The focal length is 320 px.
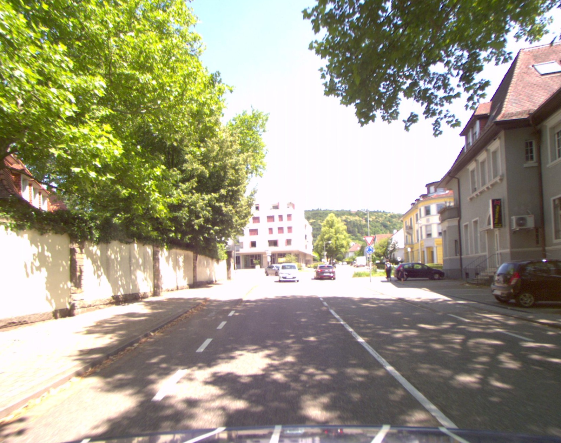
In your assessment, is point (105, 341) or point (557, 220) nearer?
point (105, 341)

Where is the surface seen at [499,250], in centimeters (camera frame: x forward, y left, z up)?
(1766, -1207, -168)

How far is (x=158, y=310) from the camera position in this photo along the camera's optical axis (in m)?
10.8

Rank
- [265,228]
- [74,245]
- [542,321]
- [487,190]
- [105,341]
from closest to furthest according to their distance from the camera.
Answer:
[105,341]
[542,321]
[74,245]
[487,190]
[265,228]

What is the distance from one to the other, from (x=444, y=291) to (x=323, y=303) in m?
8.40

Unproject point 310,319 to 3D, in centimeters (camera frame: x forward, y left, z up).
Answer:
(937, -90, -297)

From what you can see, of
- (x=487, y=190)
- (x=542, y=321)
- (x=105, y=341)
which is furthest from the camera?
(x=487, y=190)

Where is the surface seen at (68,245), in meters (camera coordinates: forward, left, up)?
(9.31, 6.23, -0.72)

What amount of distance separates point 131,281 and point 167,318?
14.2ft

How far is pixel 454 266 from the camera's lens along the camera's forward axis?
2471 cm

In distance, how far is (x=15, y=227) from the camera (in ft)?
25.0

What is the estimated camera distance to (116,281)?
11.5 meters

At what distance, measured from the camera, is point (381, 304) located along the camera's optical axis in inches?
483

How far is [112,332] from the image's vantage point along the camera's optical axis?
7400mm

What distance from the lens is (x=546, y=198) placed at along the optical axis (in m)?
16.3

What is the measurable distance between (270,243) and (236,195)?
5984cm

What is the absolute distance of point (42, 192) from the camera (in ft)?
74.2

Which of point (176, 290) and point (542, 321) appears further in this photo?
point (176, 290)

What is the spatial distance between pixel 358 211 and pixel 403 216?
147 feet

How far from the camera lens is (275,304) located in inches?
502

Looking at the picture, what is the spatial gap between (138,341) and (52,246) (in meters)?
4.35

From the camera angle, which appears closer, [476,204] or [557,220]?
[557,220]

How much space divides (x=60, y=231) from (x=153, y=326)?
387 cm
